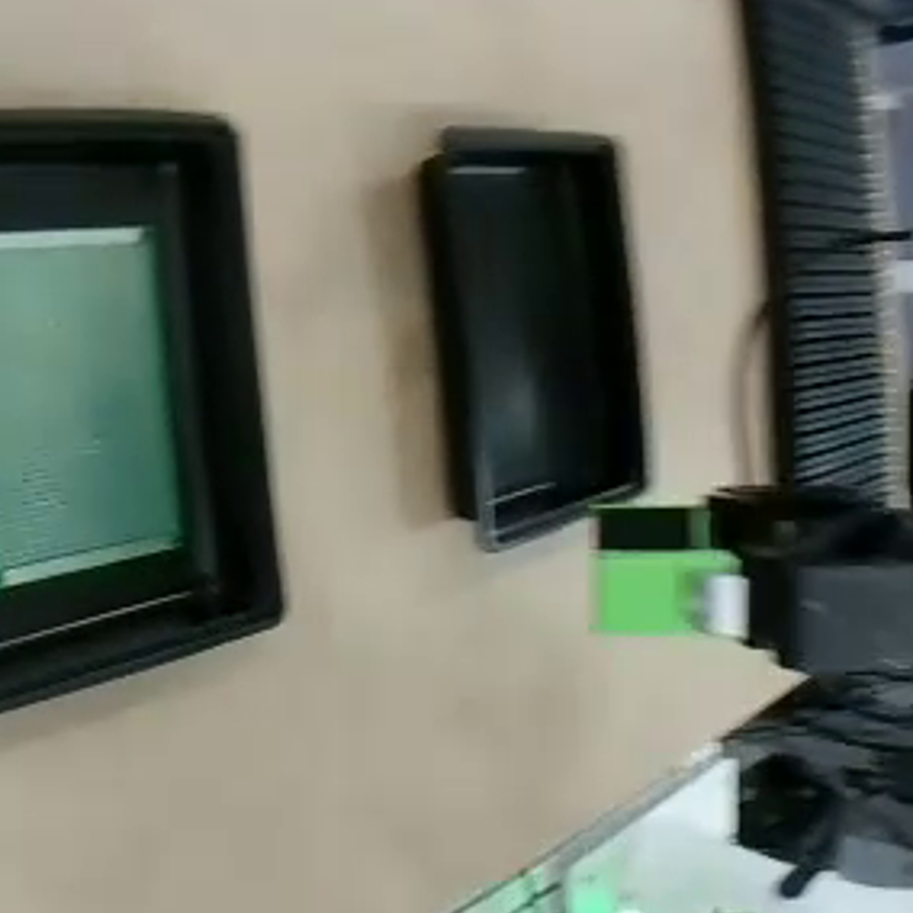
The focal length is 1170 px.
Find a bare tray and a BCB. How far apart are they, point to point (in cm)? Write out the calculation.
Bare tray: pixel (532, 335), depth ≈ 57.5 cm
BCB: pixel (62, 403), depth ≈ 40.0 cm
Difference in the image plane ≈ 20.2 cm
Depth difference = 57.5 − 40.0 = 17.5 cm
Straight-line distance = √(difference in the image plane² + depth difference²) = √(20.2² + 17.5²) = 26.7 cm
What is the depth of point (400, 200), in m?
0.526
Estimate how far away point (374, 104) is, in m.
0.515
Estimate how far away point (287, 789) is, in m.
0.518
